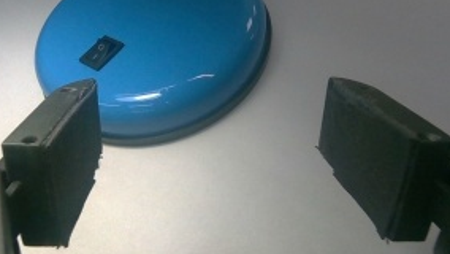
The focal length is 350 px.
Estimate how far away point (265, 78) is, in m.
0.18
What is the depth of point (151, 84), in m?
0.17
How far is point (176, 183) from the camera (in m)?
0.16
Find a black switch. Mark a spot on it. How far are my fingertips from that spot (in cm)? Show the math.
Where the fingertips would meet: at (213, 124), depth ≈ 11.2 cm
Black switch: at (106, 48), depth ≈ 18.6 cm
Ahead = object depth - fingertip depth = 18.6 - 11.2 = 7.4 cm
Right of the fingertips ≈ -5.2 cm
Down from the fingertips ≈ -3.7 cm
Straight-line distance = √(ahead² + right² + down²) = √(7.4² + (-5.2)² + (-3.7)²) = 9.8 cm
